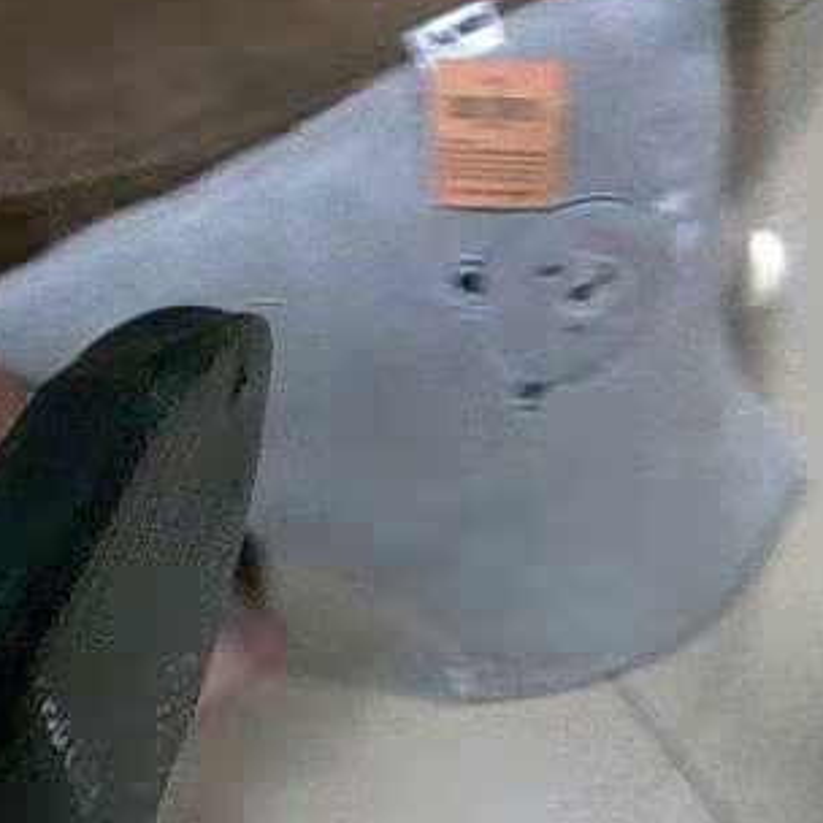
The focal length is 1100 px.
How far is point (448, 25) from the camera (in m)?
0.361
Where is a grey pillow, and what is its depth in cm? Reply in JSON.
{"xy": [496, 399], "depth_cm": 39.0}
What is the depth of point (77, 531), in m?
0.064
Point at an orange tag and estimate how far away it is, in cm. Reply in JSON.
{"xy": [496, 131], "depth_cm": 35.7}
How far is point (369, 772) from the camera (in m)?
0.617
